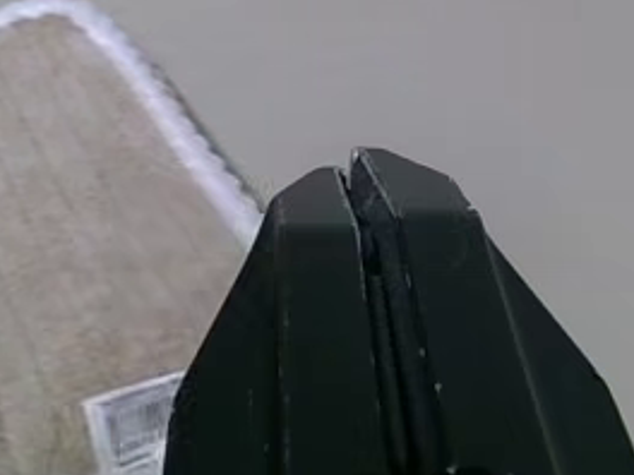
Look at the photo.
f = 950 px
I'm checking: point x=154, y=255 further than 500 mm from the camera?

Nope.

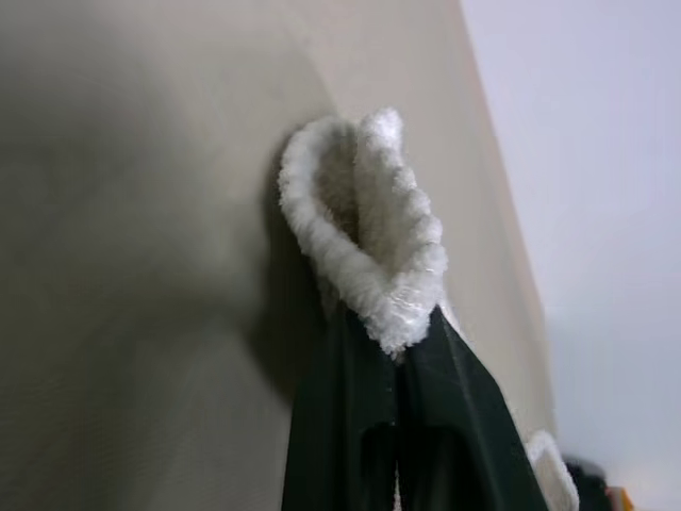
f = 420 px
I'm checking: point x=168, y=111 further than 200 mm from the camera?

Nope.

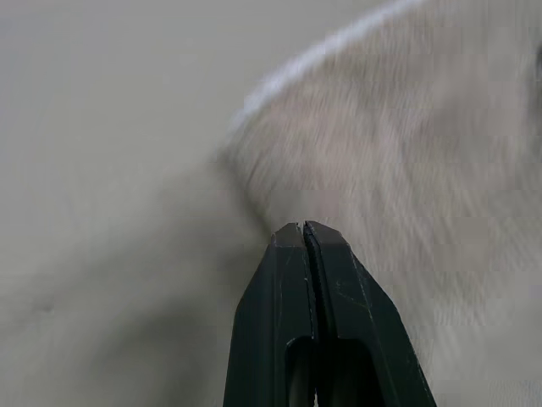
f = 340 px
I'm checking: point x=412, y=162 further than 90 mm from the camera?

Yep.

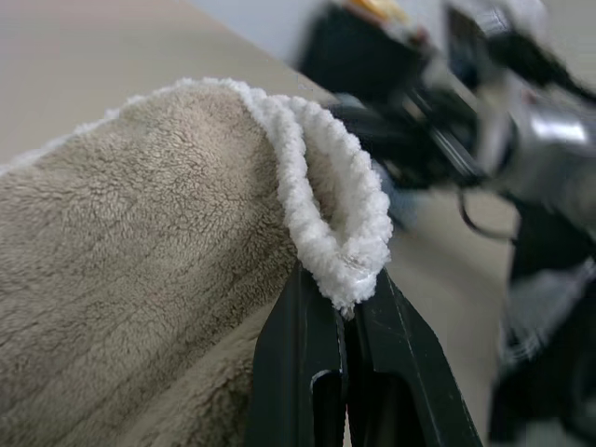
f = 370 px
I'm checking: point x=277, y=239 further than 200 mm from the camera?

Nope.

